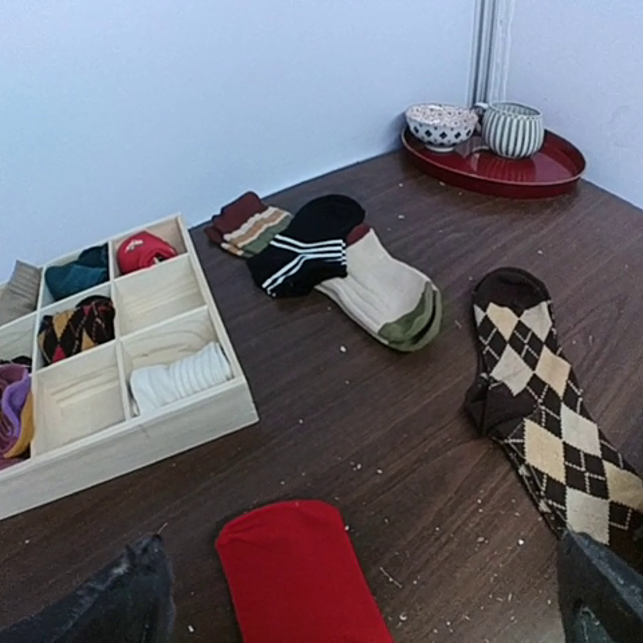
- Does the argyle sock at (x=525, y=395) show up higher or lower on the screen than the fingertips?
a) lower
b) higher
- b
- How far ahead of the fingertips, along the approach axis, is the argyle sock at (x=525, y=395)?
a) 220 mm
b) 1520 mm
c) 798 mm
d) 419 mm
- a
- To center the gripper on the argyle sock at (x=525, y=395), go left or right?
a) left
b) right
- b
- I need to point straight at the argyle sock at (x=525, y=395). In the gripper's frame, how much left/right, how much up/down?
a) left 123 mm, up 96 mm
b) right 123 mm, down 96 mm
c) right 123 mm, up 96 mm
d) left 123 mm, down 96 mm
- b
